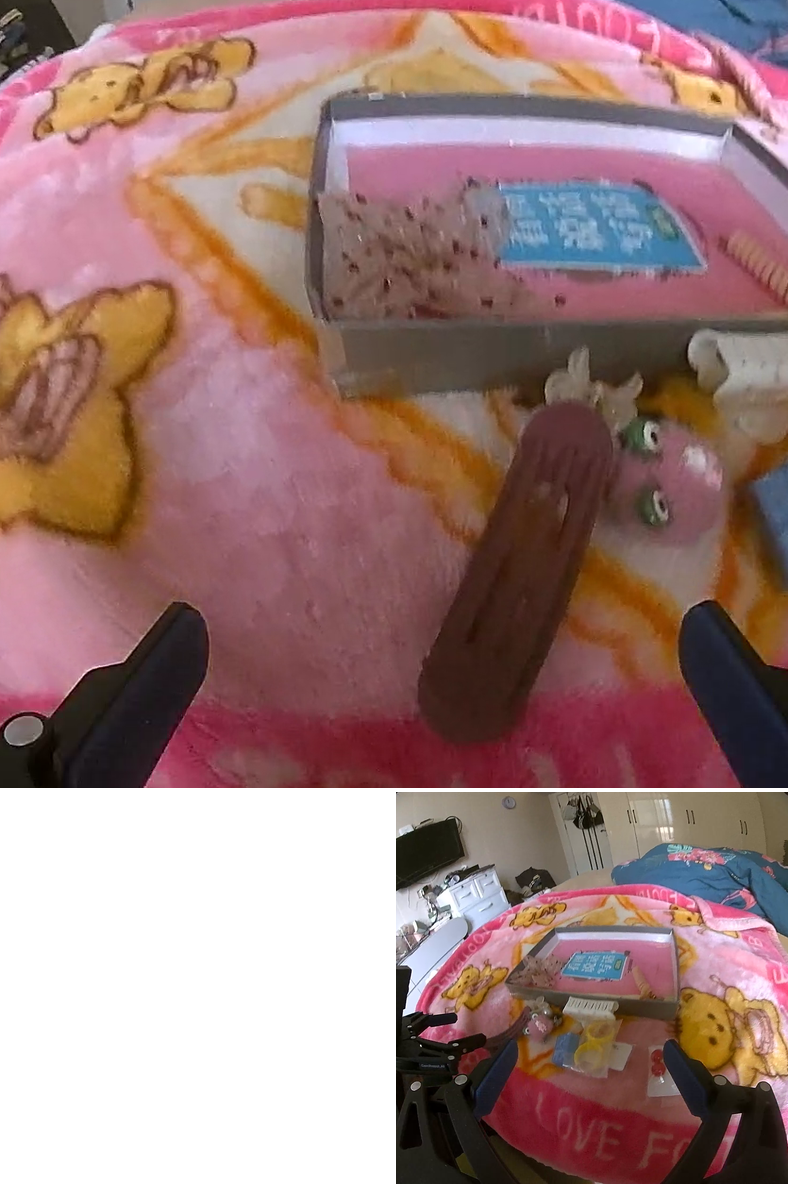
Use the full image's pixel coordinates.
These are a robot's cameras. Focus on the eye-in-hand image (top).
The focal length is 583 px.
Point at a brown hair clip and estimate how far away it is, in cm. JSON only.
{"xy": [517, 568], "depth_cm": 17.4}
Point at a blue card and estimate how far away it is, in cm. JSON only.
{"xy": [598, 228], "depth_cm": 29.6}
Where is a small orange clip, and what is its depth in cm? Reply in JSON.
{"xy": [782, 275], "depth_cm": 27.0}
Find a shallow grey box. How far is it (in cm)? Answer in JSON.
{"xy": [593, 342], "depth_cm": 20.9}
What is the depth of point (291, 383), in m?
0.230
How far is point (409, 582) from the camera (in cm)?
18.0
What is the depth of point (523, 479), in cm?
18.8
